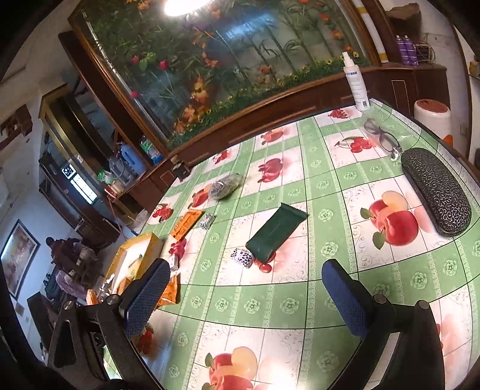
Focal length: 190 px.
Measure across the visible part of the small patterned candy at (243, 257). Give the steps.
Actual span: about 3.6 cm
Endpoints: (232, 251), (253, 263)
Apparent span = sqrt((253 - 232)^2 + (263 - 251)^2) = 24 px
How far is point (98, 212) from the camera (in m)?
2.918
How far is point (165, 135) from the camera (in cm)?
139.5
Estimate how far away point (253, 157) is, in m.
0.493
